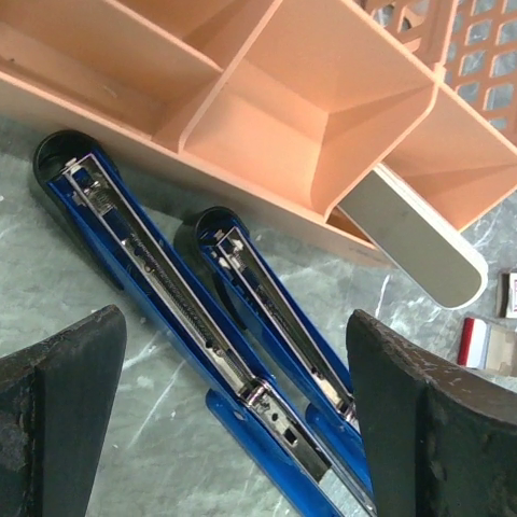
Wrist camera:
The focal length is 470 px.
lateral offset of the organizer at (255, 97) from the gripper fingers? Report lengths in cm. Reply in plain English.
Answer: 0.6 centimetres to the right to line up with the organizer at (255, 97).
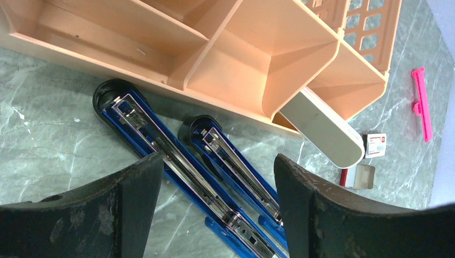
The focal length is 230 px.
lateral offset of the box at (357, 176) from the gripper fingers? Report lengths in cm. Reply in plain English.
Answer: 20.6 centimetres to the right to line up with the box at (357, 176).
